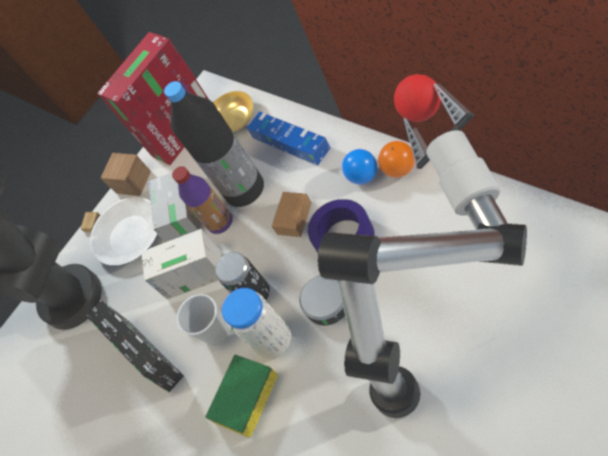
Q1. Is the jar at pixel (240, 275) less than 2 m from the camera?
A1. Yes.

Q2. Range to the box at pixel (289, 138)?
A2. 1.40 m.

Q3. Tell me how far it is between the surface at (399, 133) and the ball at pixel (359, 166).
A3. 0.83 m.

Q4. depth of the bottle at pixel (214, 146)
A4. 1.24 m.

